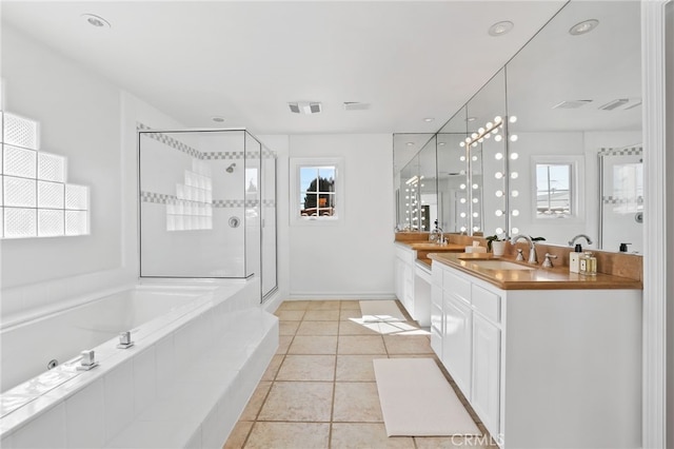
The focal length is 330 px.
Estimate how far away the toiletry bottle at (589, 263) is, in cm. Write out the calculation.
Endpoints: (587, 252), (587, 274)
Physical size ≈ 12.1 cm
Size in the image = 274 − 252 = 22 px
Depth = focal length × physical size / size in the image = 330 × 12.1 / 22 = 181.5 cm
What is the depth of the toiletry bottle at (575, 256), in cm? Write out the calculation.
Endpoints: (577, 243), (572, 272)
Physical size ≈ 16.3 cm
Size in the image = √((577 − 572)² + (272 − 243)²) = 29 px
Depth = focal length × physical size / size in the image = 330 × 16.3 / 29 = 185.5 cm
